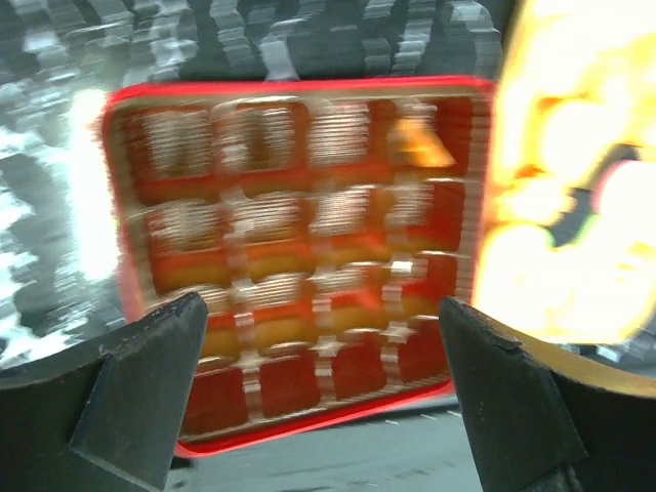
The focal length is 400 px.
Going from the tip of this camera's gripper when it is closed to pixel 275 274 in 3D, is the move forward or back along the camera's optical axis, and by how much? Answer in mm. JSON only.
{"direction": "forward", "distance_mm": 62}

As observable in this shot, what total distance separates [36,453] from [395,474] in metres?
0.348

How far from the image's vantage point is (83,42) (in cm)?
18.1

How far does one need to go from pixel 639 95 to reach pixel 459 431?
29.7cm

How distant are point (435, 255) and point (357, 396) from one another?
0.097 meters

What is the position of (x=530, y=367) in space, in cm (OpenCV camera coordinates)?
(4.3, 2.5, 8.4)

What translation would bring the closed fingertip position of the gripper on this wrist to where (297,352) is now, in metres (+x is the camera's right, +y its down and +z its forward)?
(-0.019, 0.050, 0.119)

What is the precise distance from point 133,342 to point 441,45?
0.741 ft

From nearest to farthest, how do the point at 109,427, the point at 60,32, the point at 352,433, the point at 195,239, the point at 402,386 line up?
the point at 109,427, the point at 60,32, the point at 195,239, the point at 402,386, the point at 352,433

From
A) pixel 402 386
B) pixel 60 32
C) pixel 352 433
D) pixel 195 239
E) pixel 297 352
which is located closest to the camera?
pixel 60 32

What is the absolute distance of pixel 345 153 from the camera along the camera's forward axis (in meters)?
0.232

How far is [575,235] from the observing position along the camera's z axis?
0.298 meters

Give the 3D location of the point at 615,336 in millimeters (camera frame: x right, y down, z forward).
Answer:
(260, 79, 359)

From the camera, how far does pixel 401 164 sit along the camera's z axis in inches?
8.22

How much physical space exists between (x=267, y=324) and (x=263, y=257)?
0.045 m

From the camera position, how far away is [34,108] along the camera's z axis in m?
0.184

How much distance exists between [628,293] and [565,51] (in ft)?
0.764

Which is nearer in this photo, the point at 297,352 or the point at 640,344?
the point at 297,352

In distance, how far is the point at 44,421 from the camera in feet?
0.205

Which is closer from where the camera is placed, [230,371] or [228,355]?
[228,355]

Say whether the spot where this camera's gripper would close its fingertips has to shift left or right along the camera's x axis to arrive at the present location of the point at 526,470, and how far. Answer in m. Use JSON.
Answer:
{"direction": "right", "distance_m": 0.045}

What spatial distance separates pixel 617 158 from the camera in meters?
0.284

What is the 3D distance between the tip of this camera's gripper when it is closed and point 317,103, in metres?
0.086

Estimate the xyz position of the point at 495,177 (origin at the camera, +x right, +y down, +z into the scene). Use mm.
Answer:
(111, -48, 266)

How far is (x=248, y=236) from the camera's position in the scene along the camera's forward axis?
0.765ft

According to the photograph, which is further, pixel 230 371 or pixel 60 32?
pixel 230 371

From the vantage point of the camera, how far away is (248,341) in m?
0.225
